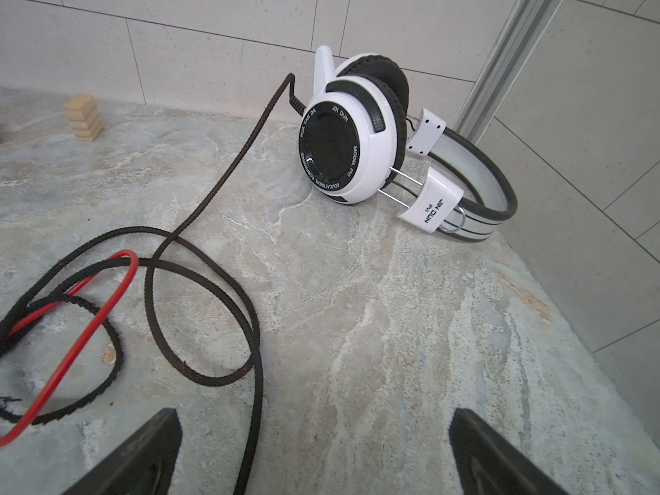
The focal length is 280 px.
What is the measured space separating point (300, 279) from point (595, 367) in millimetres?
234

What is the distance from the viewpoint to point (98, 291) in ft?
0.562

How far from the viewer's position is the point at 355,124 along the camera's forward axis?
22.1cm

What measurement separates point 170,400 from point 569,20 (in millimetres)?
505

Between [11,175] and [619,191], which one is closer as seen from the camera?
[11,175]

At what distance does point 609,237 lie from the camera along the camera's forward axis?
0.946 ft

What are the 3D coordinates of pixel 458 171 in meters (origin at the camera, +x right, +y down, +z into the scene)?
(0.160, -0.087, 0.368)

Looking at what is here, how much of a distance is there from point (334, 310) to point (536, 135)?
343mm

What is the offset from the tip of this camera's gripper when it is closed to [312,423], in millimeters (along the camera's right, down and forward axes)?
(-3, 35, 58)

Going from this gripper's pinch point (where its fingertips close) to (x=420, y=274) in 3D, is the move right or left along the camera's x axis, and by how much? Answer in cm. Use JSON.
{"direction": "right", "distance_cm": 8.5}

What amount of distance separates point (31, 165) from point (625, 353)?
55.5cm

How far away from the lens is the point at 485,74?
418 mm

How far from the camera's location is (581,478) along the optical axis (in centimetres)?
16.3

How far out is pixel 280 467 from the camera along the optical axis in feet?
0.433

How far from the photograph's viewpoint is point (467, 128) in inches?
17.71

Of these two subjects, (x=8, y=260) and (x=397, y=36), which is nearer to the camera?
(x=8, y=260)

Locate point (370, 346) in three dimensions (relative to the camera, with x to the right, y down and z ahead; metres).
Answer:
(0.027, 0.064, 0.188)

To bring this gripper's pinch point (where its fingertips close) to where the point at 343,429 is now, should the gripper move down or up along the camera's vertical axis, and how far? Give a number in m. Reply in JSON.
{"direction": "down", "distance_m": 0.039}

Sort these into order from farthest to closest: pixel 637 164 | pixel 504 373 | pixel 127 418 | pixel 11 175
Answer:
pixel 637 164
pixel 11 175
pixel 504 373
pixel 127 418

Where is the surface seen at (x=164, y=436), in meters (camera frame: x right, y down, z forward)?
(-0.050, 0.053, 0.077)

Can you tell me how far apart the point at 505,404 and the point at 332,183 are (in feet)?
0.652

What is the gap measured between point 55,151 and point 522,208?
1.697 feet

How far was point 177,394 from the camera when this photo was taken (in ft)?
0.467

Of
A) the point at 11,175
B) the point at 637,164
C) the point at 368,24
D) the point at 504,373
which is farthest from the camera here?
the point at 368,24

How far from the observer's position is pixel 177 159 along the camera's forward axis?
0.280 meters

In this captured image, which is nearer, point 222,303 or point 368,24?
point 222,303

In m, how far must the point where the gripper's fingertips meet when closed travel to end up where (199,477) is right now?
0.078
